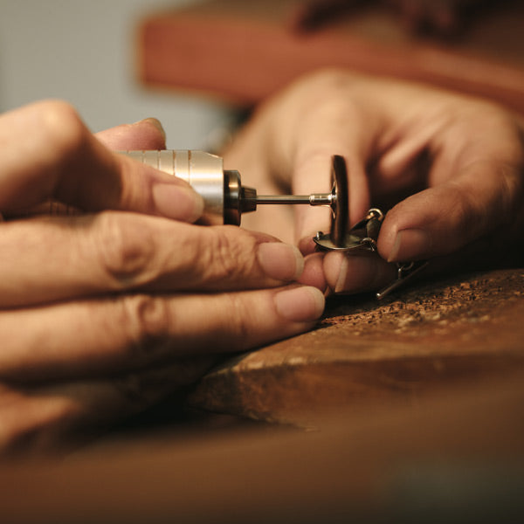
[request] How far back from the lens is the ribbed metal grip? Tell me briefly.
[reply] The ribbed metal grip appears at a camera distance of 7.7 inches.
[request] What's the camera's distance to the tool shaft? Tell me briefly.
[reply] From where the picture was taken, the tool shaft is about 8.4 inches away.
